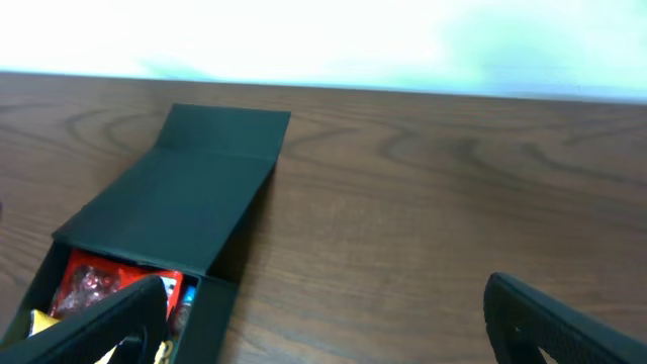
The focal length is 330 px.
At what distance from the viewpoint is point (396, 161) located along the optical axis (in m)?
0.409

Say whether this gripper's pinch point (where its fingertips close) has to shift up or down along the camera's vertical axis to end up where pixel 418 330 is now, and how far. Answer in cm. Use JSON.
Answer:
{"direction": "down", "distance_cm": 11.6}

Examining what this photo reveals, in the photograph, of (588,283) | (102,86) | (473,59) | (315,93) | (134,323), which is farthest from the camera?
(102,86)

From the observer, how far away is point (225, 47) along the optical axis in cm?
47.0

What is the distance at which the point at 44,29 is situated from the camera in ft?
1.718

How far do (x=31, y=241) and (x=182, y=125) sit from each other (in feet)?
0.881

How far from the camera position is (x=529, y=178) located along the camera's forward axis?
14.48 inches

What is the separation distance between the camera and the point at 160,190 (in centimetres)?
41.0

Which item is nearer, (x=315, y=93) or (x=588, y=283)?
(x=588, y=283)

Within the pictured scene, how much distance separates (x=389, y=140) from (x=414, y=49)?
114mm

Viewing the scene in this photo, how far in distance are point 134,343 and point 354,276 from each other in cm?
29.6

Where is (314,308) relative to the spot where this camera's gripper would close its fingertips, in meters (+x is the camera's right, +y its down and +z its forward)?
(-0.006, 0.105, 0.262)

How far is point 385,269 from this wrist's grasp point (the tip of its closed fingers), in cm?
28.0

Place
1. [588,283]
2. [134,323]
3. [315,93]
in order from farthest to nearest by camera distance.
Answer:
[315,93]
[588,283]
[134,323]

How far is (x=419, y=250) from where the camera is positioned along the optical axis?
0.360 metres

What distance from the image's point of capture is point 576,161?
0.365 m

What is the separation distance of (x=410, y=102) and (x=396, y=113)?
2.5 cm

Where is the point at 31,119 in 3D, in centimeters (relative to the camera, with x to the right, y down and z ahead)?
(-51.1, -10.7, 57.5)

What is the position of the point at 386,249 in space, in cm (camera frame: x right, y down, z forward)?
(7.4, 7.7, 36.7)

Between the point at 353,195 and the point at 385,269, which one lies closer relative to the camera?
the point at 385,269

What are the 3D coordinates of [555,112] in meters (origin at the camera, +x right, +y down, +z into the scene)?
(0.284, -0.082, 0.393)

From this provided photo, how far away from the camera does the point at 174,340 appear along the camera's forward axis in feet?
1.075

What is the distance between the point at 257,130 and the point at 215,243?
0.617 feet

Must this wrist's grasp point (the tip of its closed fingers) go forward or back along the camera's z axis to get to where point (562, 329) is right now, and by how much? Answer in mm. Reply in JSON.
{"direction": "back", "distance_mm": 31}

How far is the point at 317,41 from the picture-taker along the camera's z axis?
0.424 metres

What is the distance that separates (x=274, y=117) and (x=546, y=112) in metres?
0.349

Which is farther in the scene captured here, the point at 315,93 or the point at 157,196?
the point at 315,93
